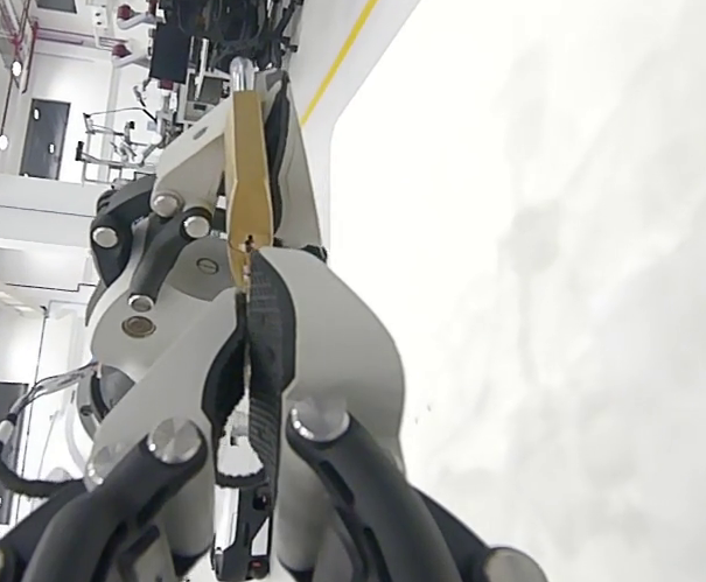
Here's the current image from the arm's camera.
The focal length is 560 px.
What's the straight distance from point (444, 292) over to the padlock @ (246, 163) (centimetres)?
29.6 centimetres.

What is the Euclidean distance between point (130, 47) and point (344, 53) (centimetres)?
367.1 centimetres.

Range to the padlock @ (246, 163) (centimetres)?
14.0 centimetres.

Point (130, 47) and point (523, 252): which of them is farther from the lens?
Point (130, 47).

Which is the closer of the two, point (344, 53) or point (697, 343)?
Point (697, 343).

